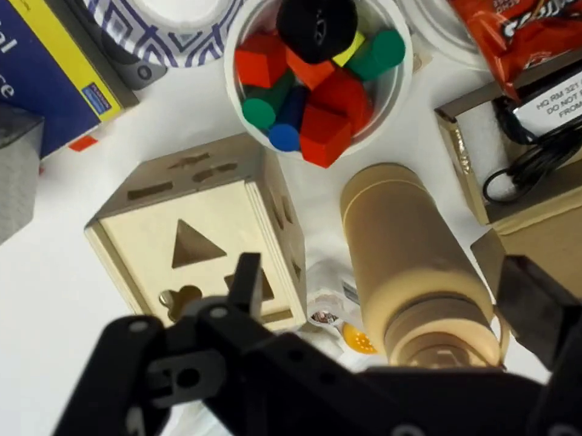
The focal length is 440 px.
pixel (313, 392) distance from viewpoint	8.1 centimeters.
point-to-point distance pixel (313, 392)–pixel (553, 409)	4.0 centimeters.
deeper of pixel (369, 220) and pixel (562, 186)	Pixel (562, 186).
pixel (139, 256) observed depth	36.4 centimeters.
